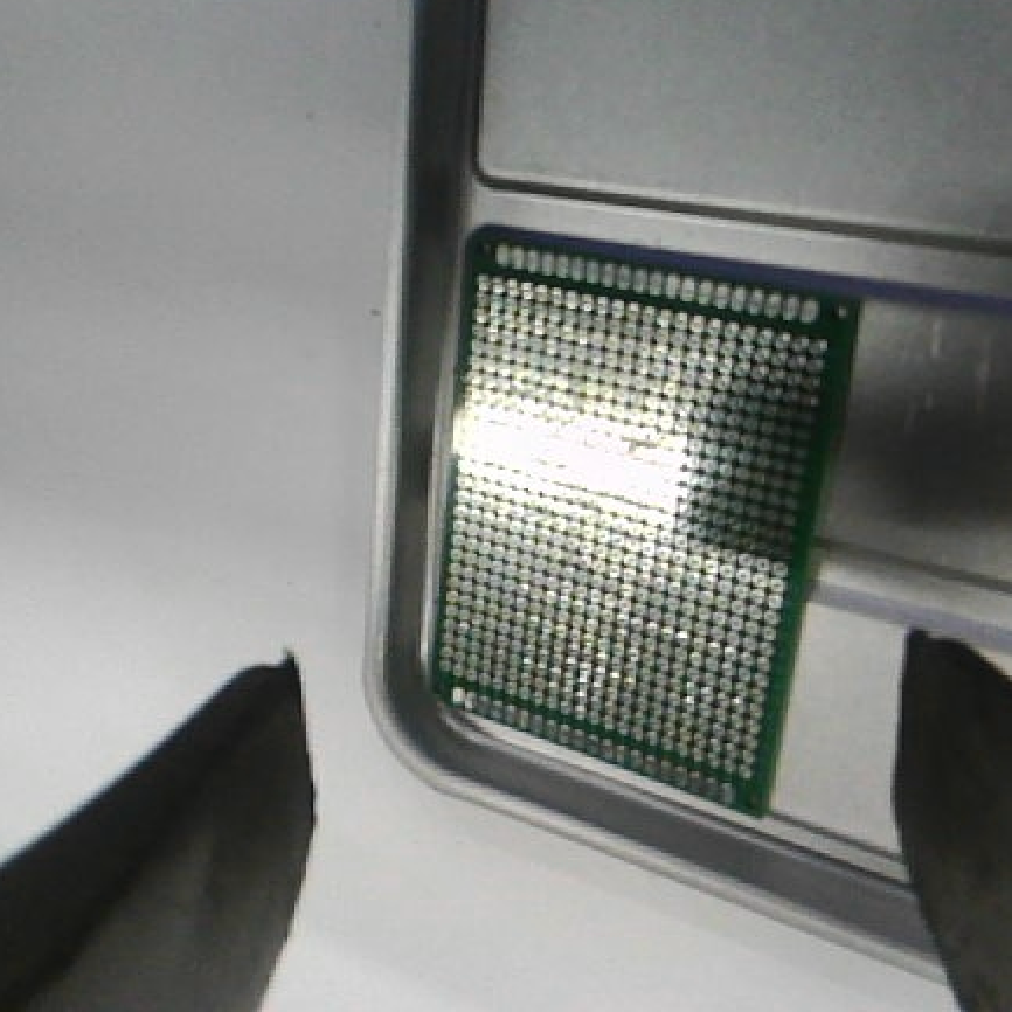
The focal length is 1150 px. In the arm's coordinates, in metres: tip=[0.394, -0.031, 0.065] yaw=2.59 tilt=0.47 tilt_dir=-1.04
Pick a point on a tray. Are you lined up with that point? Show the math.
Tray: at (417, 358)
Going straight down, the gripper lands at: (763, 588)
Gap right in the picture ≈ -0.055 m
Gap up in the picture ≈ 0.033 m
Picture right, in the arm's axes = (cos(yaw), sin(yaw)) = (cos(2.59), sin(2.59)) = (-0.852, 0.524)
Picture up, in the arm's axes = (-sin(yaw), cos(yaw)) = (-0.524, -0.852)
Move = gap right * picture right + gap up * picture up = -0.055 * (-0.852, 0.524) + 0.033 * (-0.524, -0.852) = (0.030, -0.057) m
New position = tip + move = (0.394, -0.031) + (0.030, -0.057) = (0.424, -0.088) m
Length of the move = sqrt(0.030^2 + (-0.057)^2) = 0.064 m
Lined up (within 0.02 m)? 0.064 >= 0.02, so no
